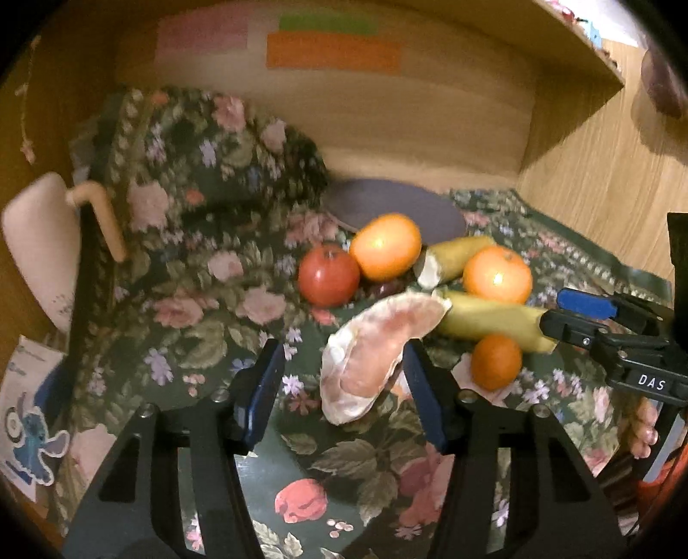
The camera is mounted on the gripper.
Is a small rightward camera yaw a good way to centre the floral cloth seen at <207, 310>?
No.
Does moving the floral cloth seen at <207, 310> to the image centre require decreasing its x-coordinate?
No.
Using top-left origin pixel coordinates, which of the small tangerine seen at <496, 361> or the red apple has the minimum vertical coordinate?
The red apple.
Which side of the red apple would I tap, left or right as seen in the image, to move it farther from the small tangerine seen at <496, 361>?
Right.
